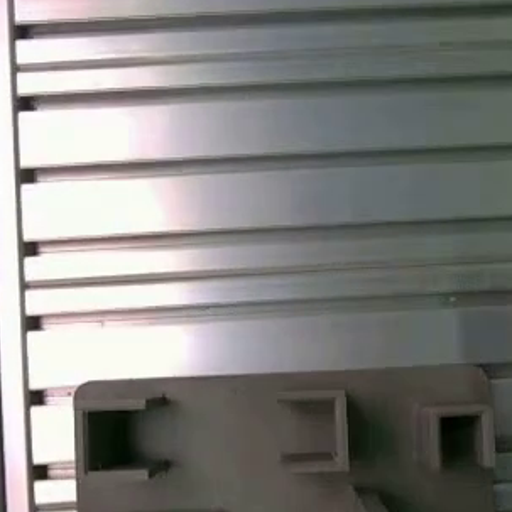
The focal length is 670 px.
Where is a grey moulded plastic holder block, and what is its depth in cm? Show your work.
Position in the image: (315, 414)
Endpoints: (312, 390), (315, 471)
Size in pixels = sqrt((315 - 312)**2 + (471 - 390)**2) = 81 px
Actual size ~ 4.2 cm
Distance = focal length * actual size / size in pixels = 670 * 4.2 / 81 = 34.7 cm
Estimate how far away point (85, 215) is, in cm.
36.9
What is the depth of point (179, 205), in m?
0.370
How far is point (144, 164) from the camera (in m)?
0.371
